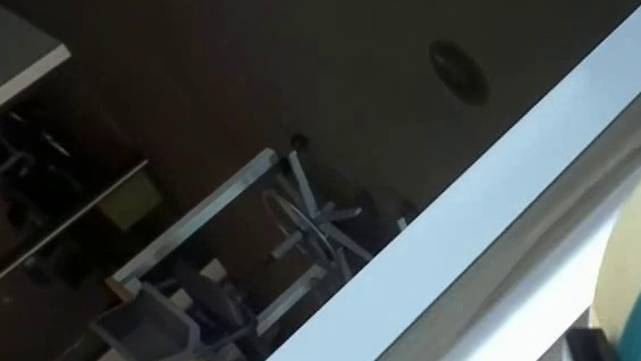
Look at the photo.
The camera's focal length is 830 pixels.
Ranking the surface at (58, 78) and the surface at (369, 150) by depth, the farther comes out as the surface at (58, 78).
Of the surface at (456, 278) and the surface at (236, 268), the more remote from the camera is the surface at (236, 268).
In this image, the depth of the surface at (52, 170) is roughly 5.6 m.
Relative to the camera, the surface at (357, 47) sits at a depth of 2.8 m.
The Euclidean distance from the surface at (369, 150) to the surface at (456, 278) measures 2.3 m.
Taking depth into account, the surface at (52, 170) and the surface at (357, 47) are 3.3 m apart.
